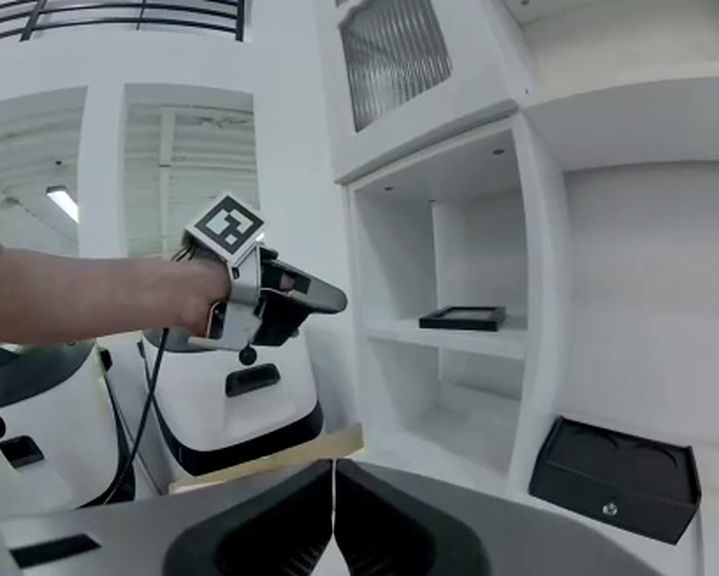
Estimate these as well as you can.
**Tell me if the spot at (556, 388) is beyond 20 cm from the camera.**
yes

**Along the viewing direction, how far away is the spot at (405, 136), in cm? Just the number.**
32.4

**If you measured from the camera, would the spot at (312, 266) or the spot at (218, 232) be closer?**
spot at (218, 232)

**In this picture, how far from the camera is the spot at (417, 188), in cm? Just the number.**
44.4

